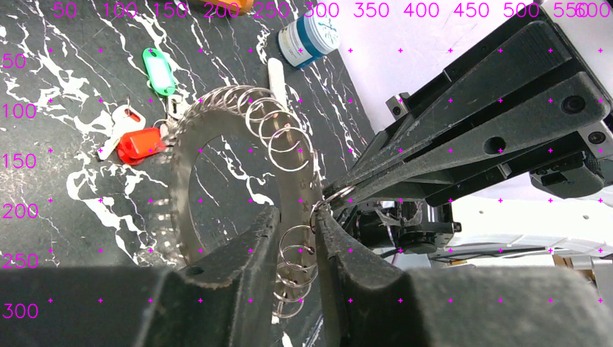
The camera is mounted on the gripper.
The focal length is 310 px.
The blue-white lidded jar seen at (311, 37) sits 43 centimeters from the camera.
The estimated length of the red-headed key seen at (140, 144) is 4 centimeters.
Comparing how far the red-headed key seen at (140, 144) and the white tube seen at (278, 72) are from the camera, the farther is the white tube.
